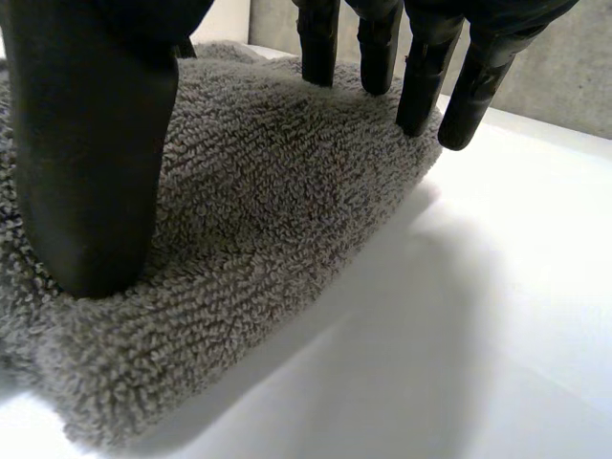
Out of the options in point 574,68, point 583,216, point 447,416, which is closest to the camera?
point 447,416

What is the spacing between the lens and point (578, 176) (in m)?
0.382

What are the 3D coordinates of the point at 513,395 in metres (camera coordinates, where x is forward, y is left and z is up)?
(0.173, -0.097, -0.078)

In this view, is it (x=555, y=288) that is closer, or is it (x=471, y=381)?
(x=471, y=381)

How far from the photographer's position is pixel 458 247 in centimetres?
26.1

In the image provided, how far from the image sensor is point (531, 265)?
0.825ft

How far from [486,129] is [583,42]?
192 millimetres

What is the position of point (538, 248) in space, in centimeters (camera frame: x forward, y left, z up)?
(26.8, -17.0, -1.6)

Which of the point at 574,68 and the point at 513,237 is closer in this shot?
the point at 513,237

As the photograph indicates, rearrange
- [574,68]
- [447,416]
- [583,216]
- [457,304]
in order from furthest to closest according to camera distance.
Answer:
[574,68]
[583,216]
[457,304]
[447,416]

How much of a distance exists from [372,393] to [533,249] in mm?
176

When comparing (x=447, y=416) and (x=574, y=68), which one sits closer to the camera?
(x=447, y=416)

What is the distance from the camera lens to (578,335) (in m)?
0.207

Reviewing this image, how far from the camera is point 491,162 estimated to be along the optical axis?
0.385 metres

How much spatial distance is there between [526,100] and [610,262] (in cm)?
38.9

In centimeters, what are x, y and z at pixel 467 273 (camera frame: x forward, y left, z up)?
(23.8, -10.4, -3.0)

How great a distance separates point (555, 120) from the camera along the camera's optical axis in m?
0.546

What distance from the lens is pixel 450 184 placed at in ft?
1.100

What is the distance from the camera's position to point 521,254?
0.853ft

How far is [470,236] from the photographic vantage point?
27.1 centimetres

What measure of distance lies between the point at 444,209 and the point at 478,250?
0.162 feet

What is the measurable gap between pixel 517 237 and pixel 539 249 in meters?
0.016

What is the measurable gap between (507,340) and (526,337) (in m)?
0.013
